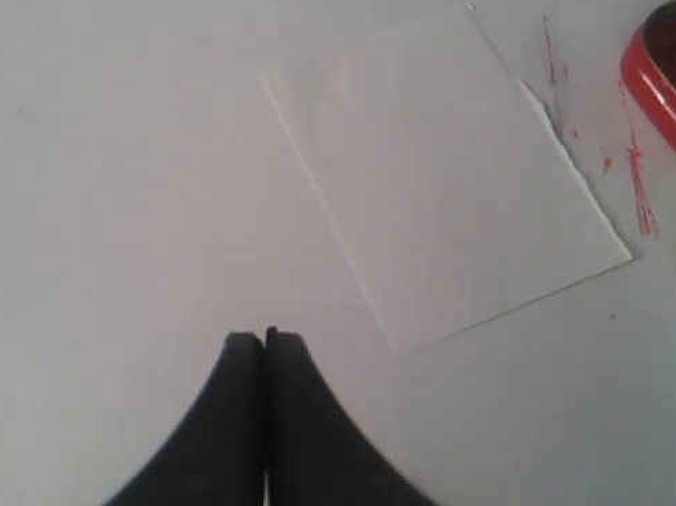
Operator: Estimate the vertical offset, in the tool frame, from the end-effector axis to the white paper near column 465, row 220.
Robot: You'd move 3.2 cm down.
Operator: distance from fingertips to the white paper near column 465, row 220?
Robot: It measures 18.0 cm.
